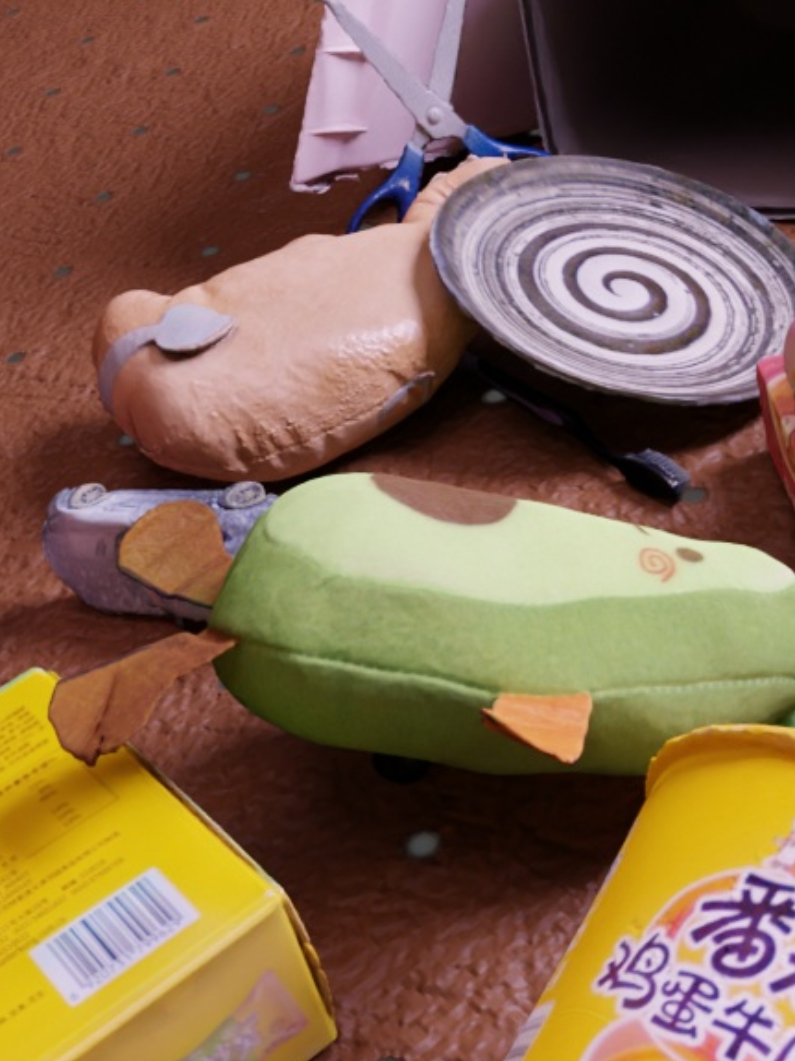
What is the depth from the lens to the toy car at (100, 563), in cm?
66.8
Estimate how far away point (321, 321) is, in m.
0.720
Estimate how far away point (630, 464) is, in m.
0.724
